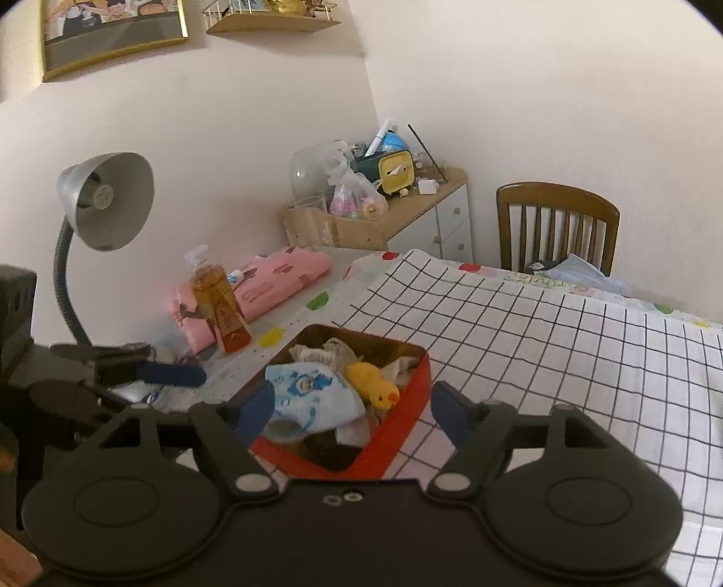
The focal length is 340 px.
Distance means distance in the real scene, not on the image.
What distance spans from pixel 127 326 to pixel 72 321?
0.252m

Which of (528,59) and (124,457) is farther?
(528,59)

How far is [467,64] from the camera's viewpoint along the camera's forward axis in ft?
2.892

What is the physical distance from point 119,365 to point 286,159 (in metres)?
0.877

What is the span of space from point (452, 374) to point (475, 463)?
368 mm

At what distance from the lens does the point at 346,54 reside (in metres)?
0.997

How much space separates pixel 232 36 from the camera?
0.660 m

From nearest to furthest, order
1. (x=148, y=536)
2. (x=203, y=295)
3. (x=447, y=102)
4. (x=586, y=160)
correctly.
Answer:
(x=148, y=536) < (x=203, y=295) < (x=586, y=160) < (x=447, y=102)

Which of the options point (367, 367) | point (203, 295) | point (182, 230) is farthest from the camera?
point (182, 230)

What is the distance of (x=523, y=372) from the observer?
38.3 cm

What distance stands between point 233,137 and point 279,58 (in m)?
0.323

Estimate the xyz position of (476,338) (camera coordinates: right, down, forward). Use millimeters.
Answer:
(170, 43, 456)

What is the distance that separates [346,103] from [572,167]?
2.699ft

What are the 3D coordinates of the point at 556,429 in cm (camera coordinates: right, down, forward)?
(5.1, 3.1, 7.1)

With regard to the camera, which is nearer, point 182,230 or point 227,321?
point 227,321

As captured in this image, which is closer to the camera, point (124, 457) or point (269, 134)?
point (124, 457)

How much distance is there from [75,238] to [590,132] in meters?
1.429

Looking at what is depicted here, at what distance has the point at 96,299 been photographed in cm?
58.5

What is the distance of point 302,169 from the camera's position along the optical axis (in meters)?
0.842

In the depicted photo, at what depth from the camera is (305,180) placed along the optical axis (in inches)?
33.32

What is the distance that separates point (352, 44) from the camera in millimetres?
1002

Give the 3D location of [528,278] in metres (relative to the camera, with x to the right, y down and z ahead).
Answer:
(0.308, -0.053, 0.548)

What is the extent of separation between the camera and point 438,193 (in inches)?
39.90
